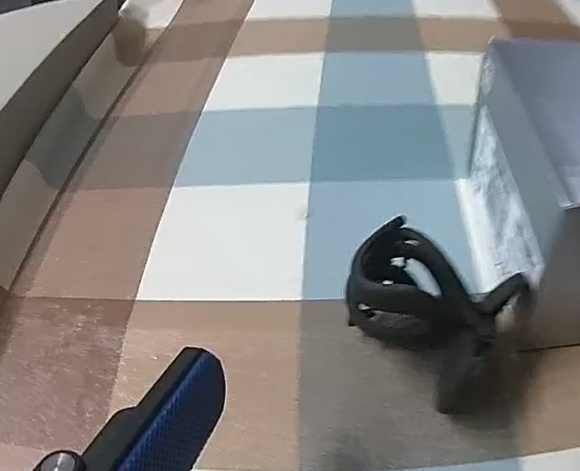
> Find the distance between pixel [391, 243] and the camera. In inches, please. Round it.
I'd estimate 5in.
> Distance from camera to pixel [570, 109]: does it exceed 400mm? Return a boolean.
false
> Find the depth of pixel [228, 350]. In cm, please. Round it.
17cm.
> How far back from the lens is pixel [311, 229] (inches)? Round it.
Depth: 8in.
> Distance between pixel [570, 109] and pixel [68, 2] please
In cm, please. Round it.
Roughly 32cm.
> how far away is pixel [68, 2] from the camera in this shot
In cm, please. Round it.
Roughly 31cm.
